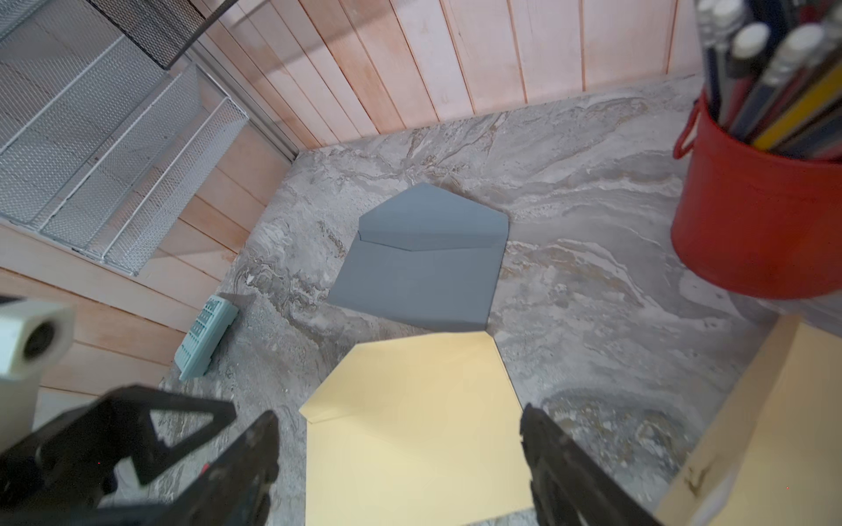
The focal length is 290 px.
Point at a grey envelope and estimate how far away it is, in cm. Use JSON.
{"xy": [419, 271], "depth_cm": 35.2}
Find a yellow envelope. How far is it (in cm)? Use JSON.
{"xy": [413, 413], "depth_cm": 27.5}
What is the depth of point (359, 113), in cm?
56.2
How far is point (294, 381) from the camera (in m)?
0.371
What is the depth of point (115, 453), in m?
0.187
